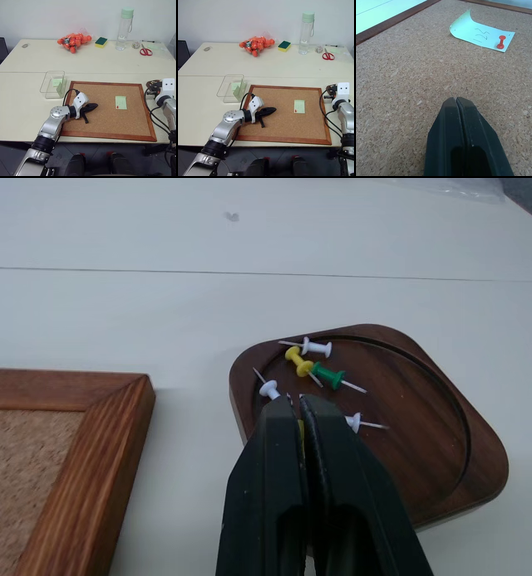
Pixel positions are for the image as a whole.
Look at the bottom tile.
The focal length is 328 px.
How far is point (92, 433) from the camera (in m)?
0.123
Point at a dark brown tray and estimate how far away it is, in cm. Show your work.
Location: (432, 450)
Opposite edges: (244, 351), (507, 475)
Span in the image = √((507 − 244)² + (475 − 351)²) = 291 px
Physical span ≈ 13.0 cm
Depth = focal length × physical span ÷ span in the image = 328 × 13.0 ÷ 291 = 14.7 cm
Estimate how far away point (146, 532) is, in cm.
11.4
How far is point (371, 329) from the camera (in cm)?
19.0
